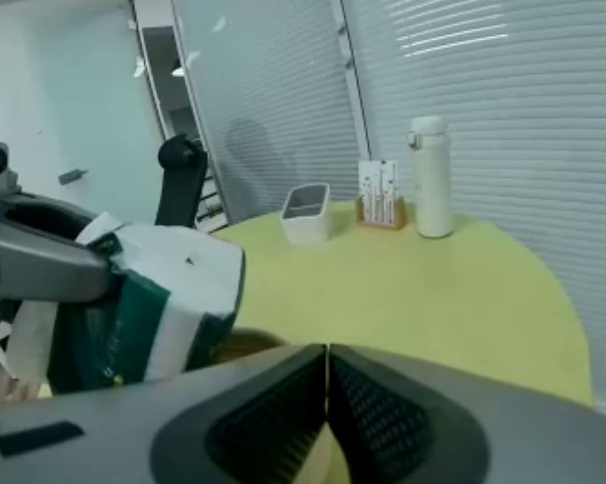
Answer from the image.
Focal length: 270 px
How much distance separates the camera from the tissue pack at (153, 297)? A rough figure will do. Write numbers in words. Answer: twelve centimetres
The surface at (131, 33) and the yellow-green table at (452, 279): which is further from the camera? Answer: the surface at (131, 33)
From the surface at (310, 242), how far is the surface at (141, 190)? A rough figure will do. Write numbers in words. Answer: one hundred fifty-five centimetres
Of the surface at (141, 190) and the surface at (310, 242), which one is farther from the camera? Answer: the surface at (141, 190)
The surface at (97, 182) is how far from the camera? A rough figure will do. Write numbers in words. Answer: one hundred forty-seven centimetres
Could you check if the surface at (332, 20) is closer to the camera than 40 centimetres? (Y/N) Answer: N
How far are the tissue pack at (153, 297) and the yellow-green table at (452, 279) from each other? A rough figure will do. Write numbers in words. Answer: thirty-five centimetres
